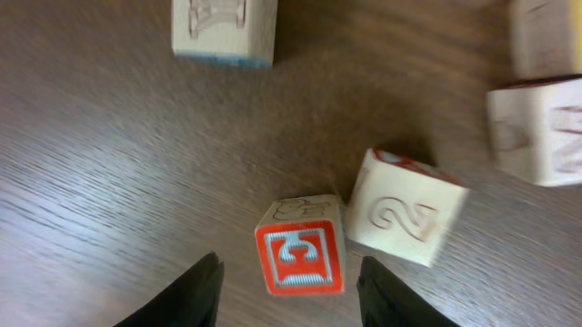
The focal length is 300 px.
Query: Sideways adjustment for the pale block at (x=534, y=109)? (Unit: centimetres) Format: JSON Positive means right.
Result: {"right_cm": 7.3}
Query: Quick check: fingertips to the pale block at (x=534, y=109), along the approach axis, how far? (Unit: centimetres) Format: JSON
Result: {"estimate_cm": 1.4}
